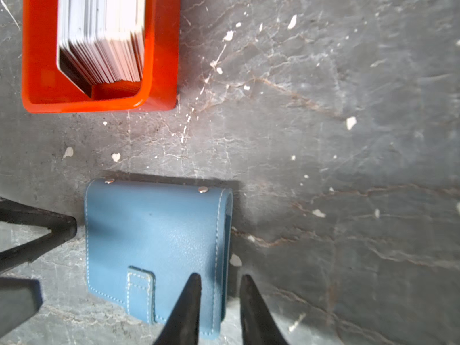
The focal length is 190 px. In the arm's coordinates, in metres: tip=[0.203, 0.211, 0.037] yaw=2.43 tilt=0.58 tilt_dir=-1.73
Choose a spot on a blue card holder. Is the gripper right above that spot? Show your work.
Blue card holder: at (158, 228)
Where the gripper would land: (226, 271)
Offset right in the picture ~ -0.041 m
Offset up in the picture ~ 0.020 m
Picture right, in the arm's axes = (cos(yaw), sin(yaw)) = (cos(2.43), sin(2.43)) = (-0.757, 0.653)
Picture up, in the arm's axes = (-sin(yaw), cos(yaw)) = (-0.653, -0.757)
Move = offset right * picture right + offset up * picture up = -0.041 * (-0.757, 0.653) + 0.020 * (-0.653, -0.757) = (0.018, -0.042) m
Goal = tip + move = (0.203, 0.211) + (0.018, -0.042) = (0.221, 0.169) m
Distance to move = sqrt(0.018**2 + (-0.042)**2) = 0.046 m
Lined up (within 0.02 m)? 0.046 >= 0.02, so no
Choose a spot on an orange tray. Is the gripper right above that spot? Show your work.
Orange tray: at (49, 92)
Where the gripper would land: (226, 271)
Offset right in the picture ~ -0.117 m
Offset up in the picture ~ 0.102 m
Picture right, in the arm's axes = (cos(yaw), sin(yaw)) = (cos(2.43), sin(2.43)) = (-0.757, 0.653)
Picture up, in the arm's axes = (-sin(yaw), cos(yaw)) = (-0.653, -0.757)
Move = offset right * picture right + offset up * picture up = -0.117 * (-0.757, 0.653) + 0.102 * (-0.653, -0.757) = (0.022, -0.154) m
Goal = tip + move = (0.203, 0.211) + (0.022, -0.154) = (0.225, 0.057) m
Distance to move = sqrt(0.022**2 + (-0.154)**2) = 0.156 m
Lined up (within 0.02 m)? 0.156 >= 0.02, so no
